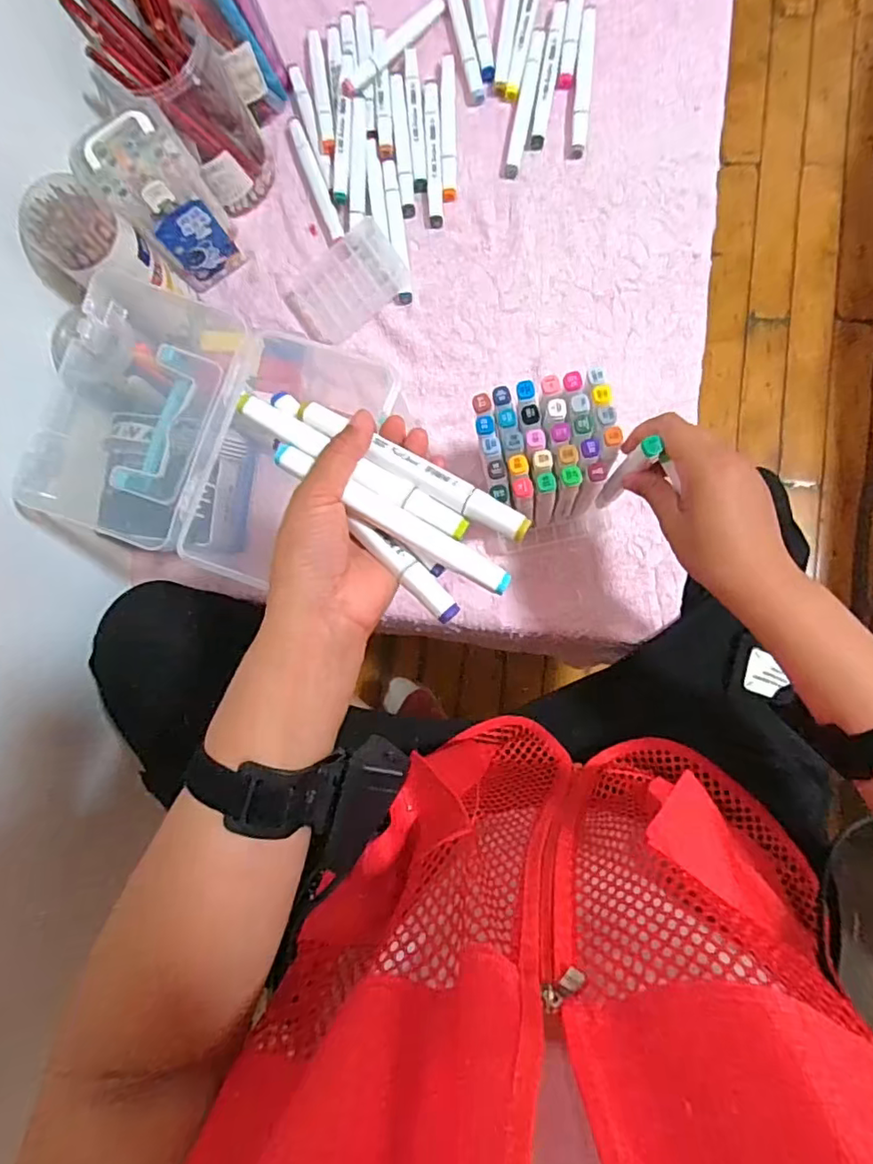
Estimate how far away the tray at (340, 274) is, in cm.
57.6
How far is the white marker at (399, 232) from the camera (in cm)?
57.8
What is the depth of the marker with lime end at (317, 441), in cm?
33.9
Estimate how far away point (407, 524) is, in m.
0.327
